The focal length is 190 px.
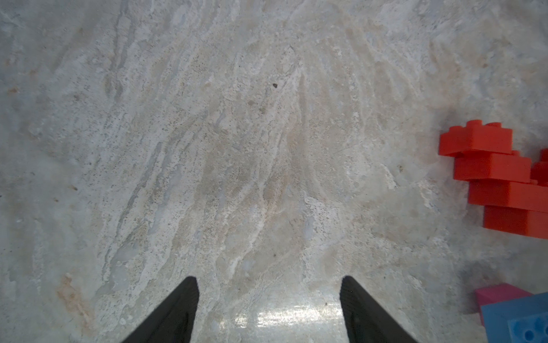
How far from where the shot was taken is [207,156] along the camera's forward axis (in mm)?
185

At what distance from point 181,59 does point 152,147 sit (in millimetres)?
86

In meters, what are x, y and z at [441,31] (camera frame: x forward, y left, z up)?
(0.187, -0.168, 0.131)

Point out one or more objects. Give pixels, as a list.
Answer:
- pink block (501, 293)

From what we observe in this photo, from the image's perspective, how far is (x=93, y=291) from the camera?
181mm

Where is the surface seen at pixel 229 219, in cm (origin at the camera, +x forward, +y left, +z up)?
(18.2, 3.9, -4.0)

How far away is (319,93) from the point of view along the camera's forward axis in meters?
0.186

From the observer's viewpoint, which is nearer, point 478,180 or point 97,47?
point 478,180

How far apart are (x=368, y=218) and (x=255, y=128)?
0.133 m

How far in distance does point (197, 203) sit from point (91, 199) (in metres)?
0.103

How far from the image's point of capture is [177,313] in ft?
0.238

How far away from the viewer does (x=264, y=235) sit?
181mm

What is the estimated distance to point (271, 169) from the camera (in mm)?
183

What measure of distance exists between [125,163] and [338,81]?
0.220m

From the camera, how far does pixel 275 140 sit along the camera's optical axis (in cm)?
18.5

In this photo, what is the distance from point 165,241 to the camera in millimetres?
182
